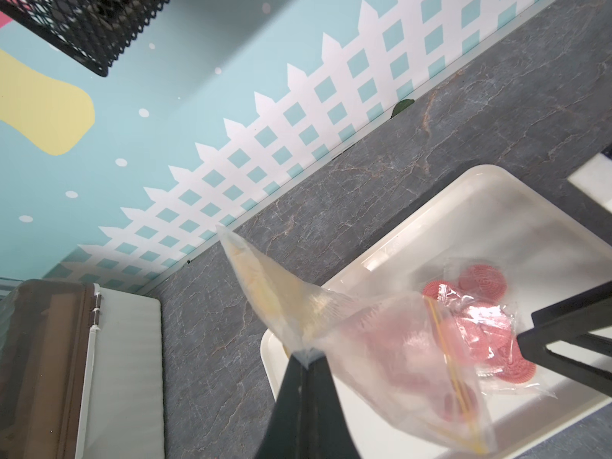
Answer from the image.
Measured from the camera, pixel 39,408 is 12.8 inches away.
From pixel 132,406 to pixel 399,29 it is 26.3 inches.
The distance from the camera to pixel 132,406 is 15.8 inches.
